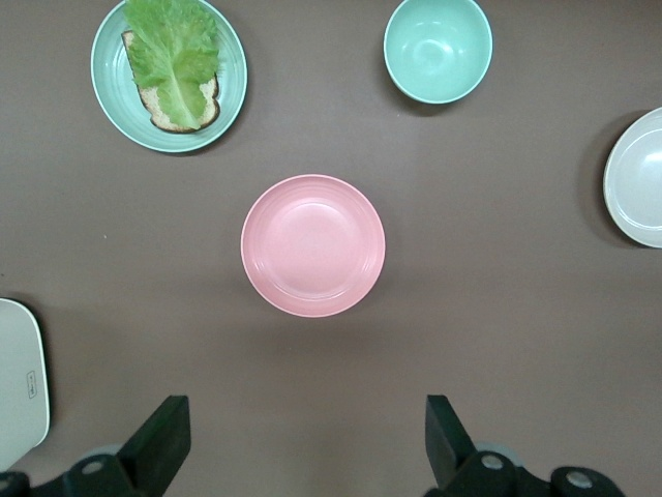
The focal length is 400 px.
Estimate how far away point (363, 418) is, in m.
0.62
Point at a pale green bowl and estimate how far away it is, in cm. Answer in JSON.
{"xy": [438, 40], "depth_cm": 52.5}
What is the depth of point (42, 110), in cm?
54.2
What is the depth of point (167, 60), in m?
0.51
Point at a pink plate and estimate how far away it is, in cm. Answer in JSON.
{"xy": [313, 245], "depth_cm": 57.6}
